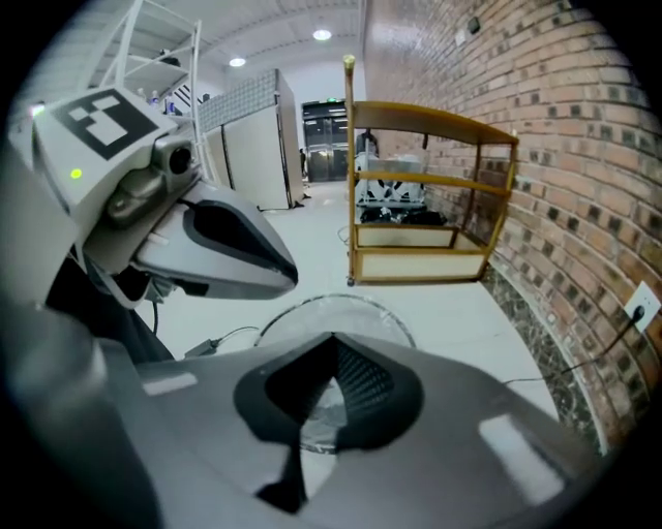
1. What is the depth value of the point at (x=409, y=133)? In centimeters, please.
Approx. 141.3 cm
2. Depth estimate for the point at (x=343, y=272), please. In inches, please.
Approx. 30.8 in
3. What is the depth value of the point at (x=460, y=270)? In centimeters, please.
Approx. 59.2 cm
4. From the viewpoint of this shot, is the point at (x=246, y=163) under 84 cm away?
No
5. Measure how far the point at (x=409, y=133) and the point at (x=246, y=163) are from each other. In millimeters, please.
Approx. 2059 mm
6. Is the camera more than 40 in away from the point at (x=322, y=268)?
No
